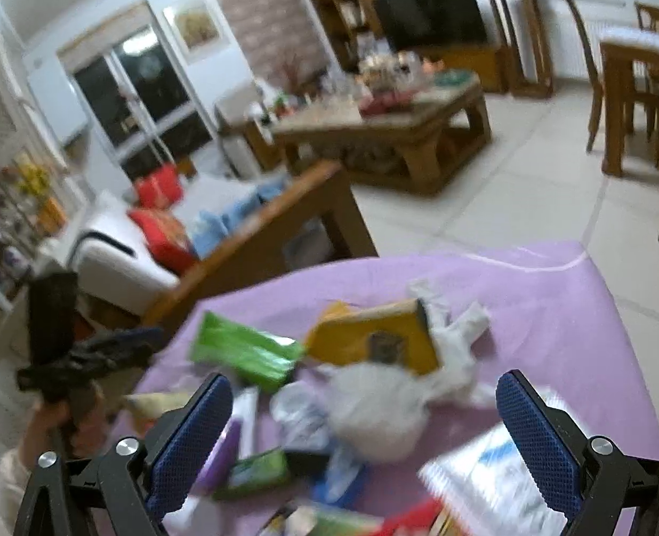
**How far off is the green pack at 246,350 from the lilac cloth at 546,305?**
Around 0.32 m, point to point.

**Between the surface at 561,370 and the lilac cloth at 546,305, which is at greater depth?**
It's the lilac cloth at 546,305.

**From the camera, how far is the green pack at 246,350?**
Roughly 0.36 m.

**From this vantage point, how far off is the surface at 419,454?**
About 0.23 m from the camera.

**depth from camera for the surface at 241,60**
Roughly 3.01 m from the viewpoint.

**Camera-to-surface at 184,210 range?**
About 2.17 m from the camera.

